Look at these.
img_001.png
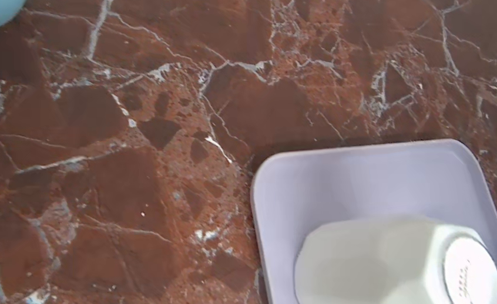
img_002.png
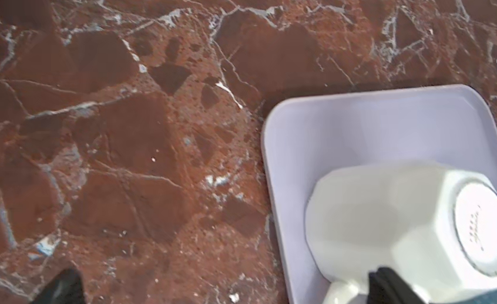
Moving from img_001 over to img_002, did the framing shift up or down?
down
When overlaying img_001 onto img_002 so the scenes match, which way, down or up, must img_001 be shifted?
up
